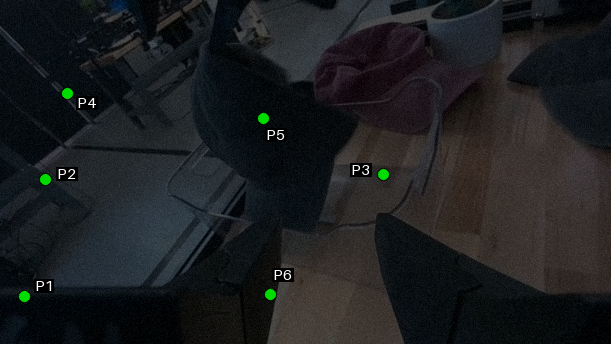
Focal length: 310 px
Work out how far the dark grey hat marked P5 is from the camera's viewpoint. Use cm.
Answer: 23 cm
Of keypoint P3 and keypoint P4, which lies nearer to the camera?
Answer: Keypoint P3
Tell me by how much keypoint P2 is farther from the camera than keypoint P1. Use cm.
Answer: 230 cm
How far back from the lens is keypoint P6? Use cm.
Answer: 8 cm
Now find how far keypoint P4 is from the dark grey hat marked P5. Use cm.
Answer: 456 cm
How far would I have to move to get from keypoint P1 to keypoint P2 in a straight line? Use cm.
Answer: 302 cm
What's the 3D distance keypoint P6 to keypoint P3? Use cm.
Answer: 30 cm
